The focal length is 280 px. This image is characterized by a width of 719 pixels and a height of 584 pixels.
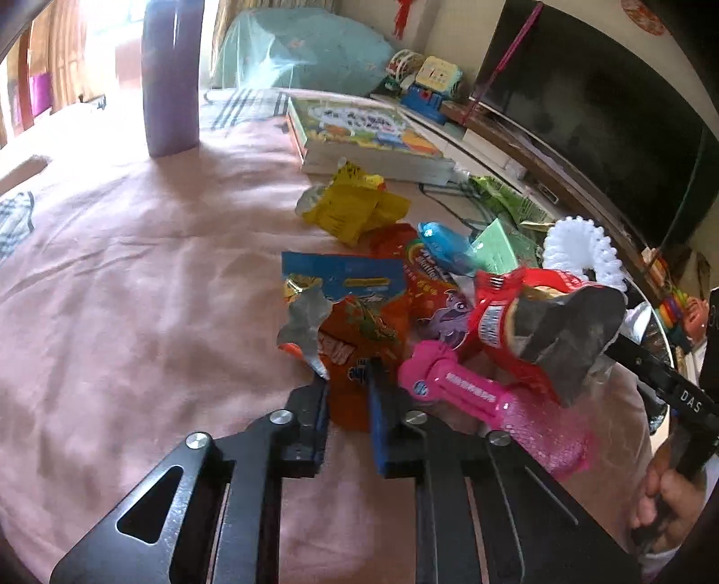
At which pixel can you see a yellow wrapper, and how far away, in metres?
[350, 211], 0.155 metres

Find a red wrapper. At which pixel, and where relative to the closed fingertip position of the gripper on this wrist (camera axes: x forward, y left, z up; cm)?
(507,310), offset (-4.5, -5.6, 2.9)

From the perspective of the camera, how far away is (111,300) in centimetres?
11.6

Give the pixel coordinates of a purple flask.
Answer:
(170, 77)

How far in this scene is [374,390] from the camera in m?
0.093

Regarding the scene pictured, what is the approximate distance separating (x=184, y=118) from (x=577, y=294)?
32.5cm

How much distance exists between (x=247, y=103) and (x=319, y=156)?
0.746 ft

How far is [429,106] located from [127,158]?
4.411ft

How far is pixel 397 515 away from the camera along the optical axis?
9.1 centimetres

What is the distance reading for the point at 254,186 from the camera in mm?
199

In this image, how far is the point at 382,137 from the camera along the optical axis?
0.249m

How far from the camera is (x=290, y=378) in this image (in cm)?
12.1

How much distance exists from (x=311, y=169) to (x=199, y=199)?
9.9 centimetres

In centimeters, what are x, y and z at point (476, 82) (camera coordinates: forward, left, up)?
(91.3, -61.7, 100.8)

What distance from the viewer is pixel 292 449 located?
69 mm

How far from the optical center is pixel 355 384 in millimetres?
111

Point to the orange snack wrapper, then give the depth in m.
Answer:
(355,351), 0.110 m

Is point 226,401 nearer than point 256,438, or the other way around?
point 256,438

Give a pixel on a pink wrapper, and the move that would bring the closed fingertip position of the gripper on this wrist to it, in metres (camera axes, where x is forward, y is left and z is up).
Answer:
(462,391), offset (-0.028, -0.048, -0.005)

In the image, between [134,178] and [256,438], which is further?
[134,178]

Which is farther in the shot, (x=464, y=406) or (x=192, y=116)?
(x=192, y=116)

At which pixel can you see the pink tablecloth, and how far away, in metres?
(112, 279), 0.123 metres

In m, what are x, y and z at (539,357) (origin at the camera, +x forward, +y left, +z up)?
(0.076, -0.066, -0.021)
